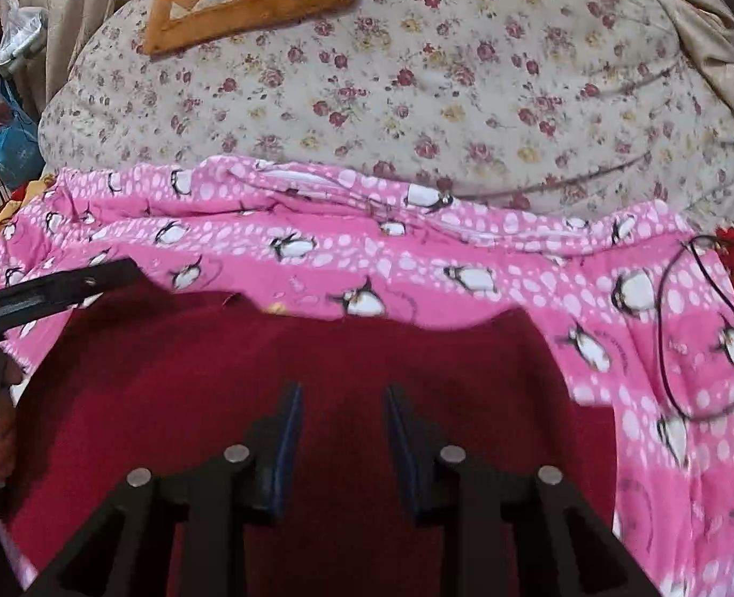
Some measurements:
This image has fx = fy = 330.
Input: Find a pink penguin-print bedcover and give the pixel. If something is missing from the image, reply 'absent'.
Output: (461, 262)
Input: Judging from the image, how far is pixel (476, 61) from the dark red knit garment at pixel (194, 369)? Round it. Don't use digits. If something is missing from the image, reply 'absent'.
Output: Seventeen inches.
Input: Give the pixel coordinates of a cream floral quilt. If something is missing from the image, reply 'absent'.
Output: (407, 91)
